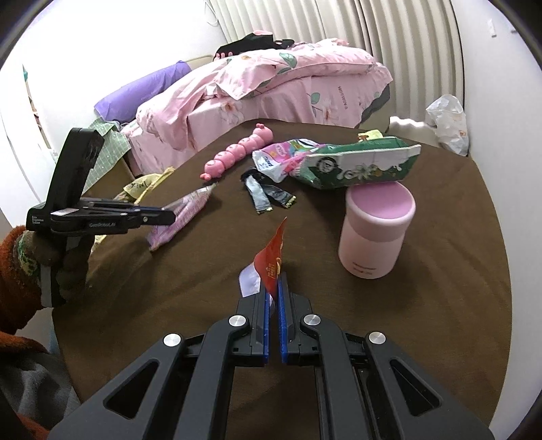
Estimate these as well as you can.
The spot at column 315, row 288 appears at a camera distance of 159 millimetres.
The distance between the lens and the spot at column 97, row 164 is 1270 millimetres.
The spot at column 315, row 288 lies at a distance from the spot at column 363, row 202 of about 77 millimetres.
